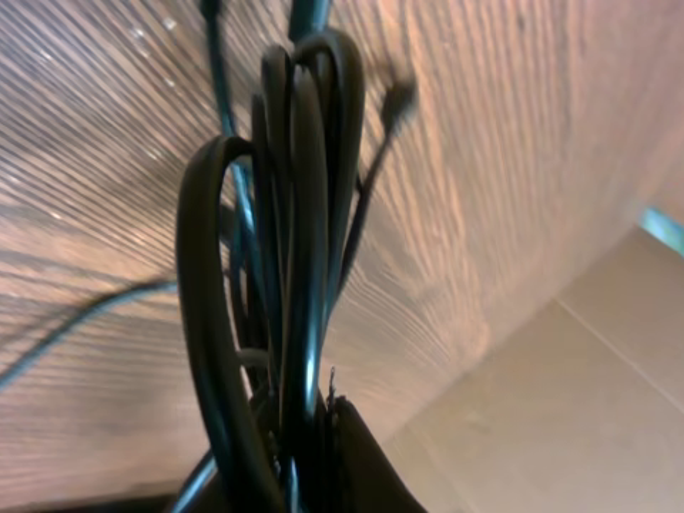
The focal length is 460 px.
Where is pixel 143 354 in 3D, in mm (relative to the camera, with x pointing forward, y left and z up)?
(252, 111, -54)

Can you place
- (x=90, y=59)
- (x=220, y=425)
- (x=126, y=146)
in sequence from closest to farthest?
(x=220, y=425) < (x=90, y=59) < (x=126, y=146)

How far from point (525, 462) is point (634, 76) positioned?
680 mm

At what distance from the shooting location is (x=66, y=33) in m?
0.127

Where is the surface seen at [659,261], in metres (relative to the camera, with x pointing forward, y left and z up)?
(0.880, -0.581, -0.009)

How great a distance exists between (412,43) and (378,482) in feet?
0.659

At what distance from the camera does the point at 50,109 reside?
0.450 ft

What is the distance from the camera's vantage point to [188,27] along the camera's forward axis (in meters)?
0.147

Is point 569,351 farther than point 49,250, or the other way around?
point 569,351

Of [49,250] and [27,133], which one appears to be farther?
[49,250]

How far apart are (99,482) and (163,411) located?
8.1 cm

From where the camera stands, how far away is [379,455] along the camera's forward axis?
0.227ft

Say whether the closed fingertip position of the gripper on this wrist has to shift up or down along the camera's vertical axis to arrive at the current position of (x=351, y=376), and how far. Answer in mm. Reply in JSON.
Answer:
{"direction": "down", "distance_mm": 96}

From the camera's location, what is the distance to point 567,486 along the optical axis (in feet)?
2.630

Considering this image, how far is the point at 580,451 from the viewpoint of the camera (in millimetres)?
812

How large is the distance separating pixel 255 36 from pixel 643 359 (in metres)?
0.904

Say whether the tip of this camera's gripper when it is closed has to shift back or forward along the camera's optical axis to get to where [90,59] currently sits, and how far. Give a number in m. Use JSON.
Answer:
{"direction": "forward", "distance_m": 0.040}

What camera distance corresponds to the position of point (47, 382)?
0.221 m

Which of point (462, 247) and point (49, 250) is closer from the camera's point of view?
point (49, 250)

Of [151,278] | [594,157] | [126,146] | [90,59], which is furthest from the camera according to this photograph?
[594,157]

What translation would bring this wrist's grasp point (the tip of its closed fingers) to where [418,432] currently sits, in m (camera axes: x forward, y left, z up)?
(0.819, -0.154, -0.311)

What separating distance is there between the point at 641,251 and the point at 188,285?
101.4cm

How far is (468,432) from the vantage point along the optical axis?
88.5cm

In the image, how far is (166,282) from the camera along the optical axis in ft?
0.733

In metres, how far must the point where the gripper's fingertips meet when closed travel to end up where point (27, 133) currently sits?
0.124

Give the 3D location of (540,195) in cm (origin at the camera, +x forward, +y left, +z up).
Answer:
(46.3, -19.3, 5.9)

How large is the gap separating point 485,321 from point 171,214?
587 mm
